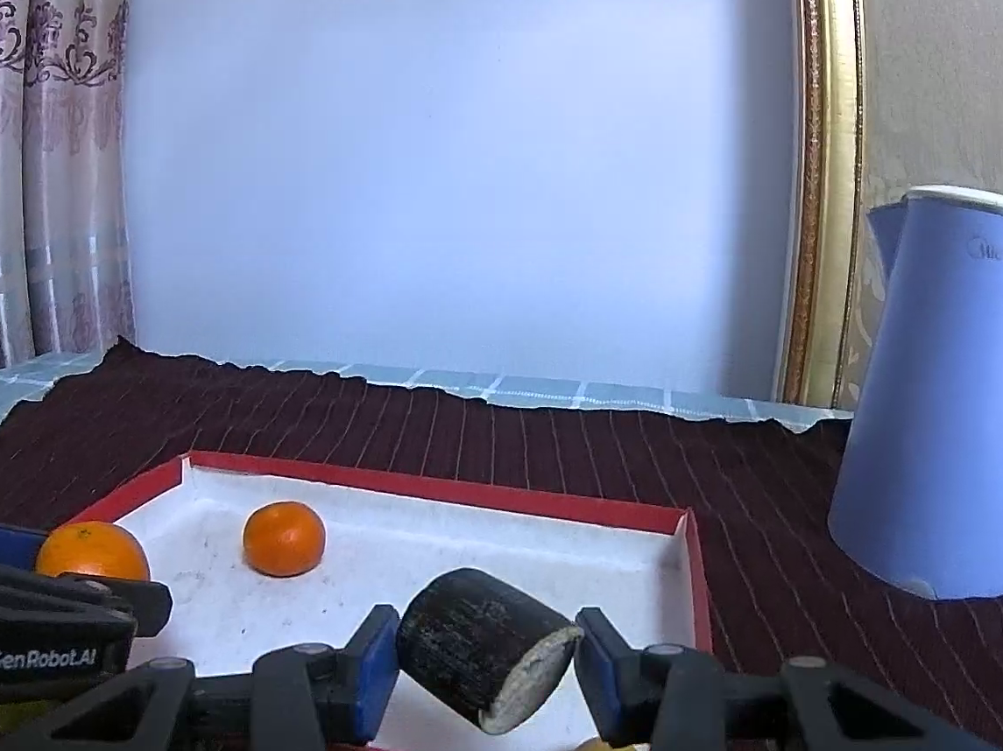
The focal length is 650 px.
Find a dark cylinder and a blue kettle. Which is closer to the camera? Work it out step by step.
Dark cylinder: pixel (473, 657), depth: about 12.1 cm
Blue kettle: pixel (973, 404), depth: about 27.9 cm
Compare the depths: 12.1 < 27.9
Answer: dark cylinder
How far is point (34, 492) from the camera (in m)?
0.41
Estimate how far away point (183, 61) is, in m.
0.96
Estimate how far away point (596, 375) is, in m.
0.92
